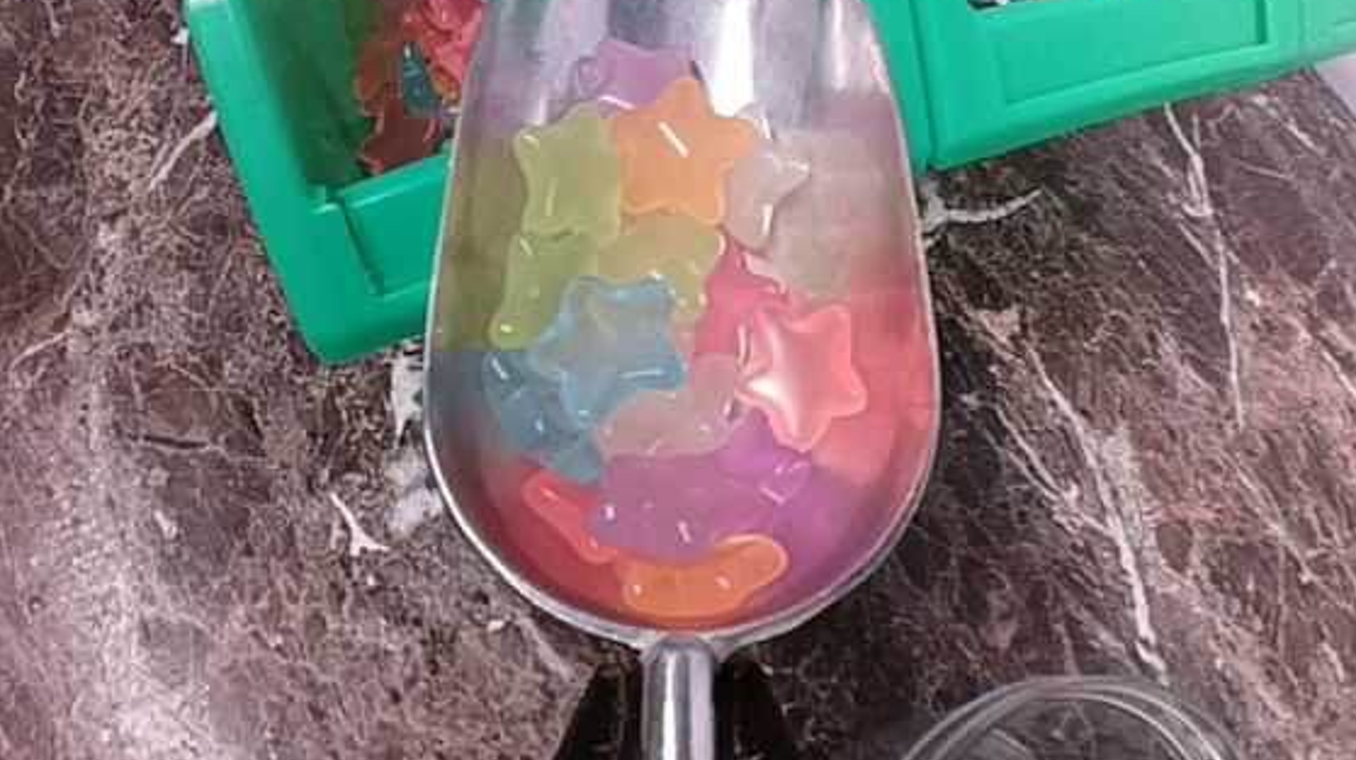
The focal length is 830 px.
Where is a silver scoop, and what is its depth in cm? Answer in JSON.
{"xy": [773, 25], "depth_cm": 11.5}
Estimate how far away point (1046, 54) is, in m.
0.152
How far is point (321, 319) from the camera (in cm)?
13.3
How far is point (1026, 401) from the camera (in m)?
0.218
